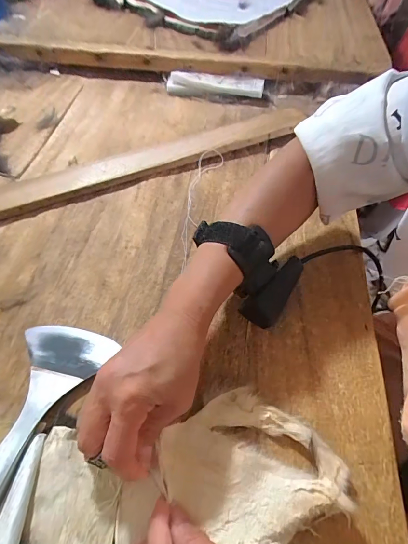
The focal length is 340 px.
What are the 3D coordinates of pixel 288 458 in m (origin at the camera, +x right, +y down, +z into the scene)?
(0.064, 0.142, 0.262)

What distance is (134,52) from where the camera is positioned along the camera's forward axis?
546 millimetres

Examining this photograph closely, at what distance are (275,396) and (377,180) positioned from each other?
0.629 feet

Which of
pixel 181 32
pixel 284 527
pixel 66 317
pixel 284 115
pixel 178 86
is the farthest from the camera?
pixel 181 32

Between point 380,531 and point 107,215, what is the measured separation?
378 millimetres

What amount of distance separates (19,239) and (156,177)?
0.17m

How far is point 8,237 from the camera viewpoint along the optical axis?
38.7 centimetres

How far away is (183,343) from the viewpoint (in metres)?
0.24

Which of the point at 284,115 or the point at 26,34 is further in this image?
the point at 26,34

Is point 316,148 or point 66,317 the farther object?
point 66,317

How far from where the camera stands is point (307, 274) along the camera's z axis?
0.36m

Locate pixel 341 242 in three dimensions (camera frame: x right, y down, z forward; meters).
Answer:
(0.151, -0.032, 0.377)

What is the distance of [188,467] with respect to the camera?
25.0 centimetres

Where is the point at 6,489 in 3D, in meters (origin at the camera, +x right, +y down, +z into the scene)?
(-0.133, 0.147, 0.233)

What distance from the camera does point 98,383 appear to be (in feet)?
0.77

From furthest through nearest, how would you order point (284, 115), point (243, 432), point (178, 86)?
point (178, 86) → point (284, 115) → point (243, 432)

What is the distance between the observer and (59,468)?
9.72 inches

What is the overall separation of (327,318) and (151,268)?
0.597ft

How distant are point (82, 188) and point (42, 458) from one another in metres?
0.29

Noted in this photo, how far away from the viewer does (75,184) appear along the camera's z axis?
0.42 meters

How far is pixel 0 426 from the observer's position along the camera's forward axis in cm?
25.5

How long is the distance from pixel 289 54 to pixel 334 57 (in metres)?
0.09

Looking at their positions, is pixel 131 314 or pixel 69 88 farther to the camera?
pixel 69 88
